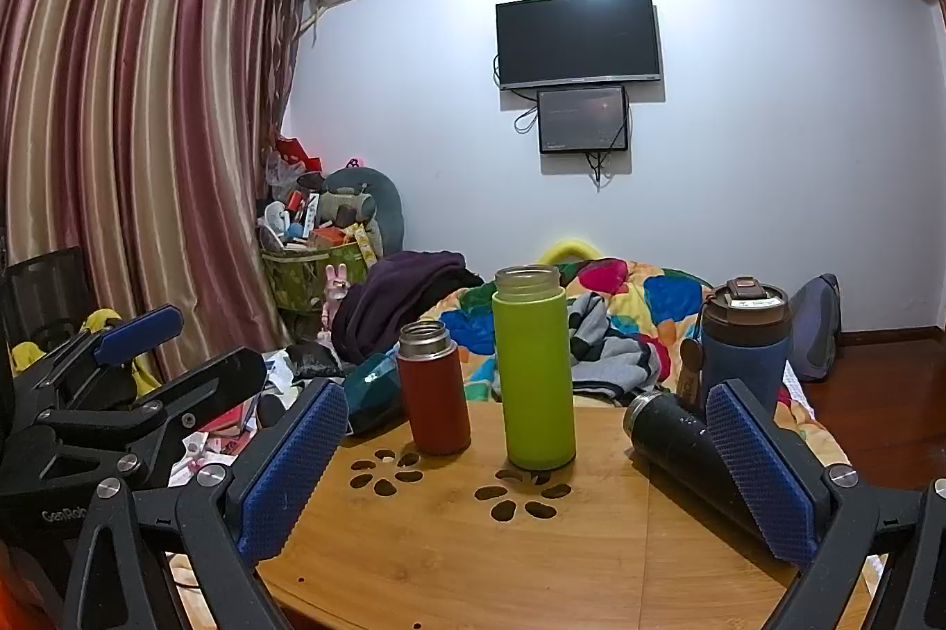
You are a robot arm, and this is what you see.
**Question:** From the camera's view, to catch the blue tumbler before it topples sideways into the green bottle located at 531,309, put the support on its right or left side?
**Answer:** left

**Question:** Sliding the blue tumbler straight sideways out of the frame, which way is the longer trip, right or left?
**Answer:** left

